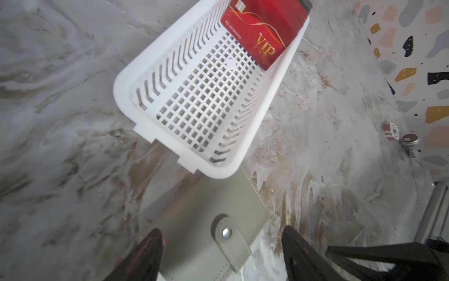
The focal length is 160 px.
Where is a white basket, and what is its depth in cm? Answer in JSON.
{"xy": [195, 101], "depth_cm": 16.2}
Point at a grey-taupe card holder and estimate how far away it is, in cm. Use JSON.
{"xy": [211, 223], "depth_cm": 14.3}
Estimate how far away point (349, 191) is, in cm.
24.9
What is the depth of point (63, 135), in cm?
11.6
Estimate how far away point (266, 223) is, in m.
0.173
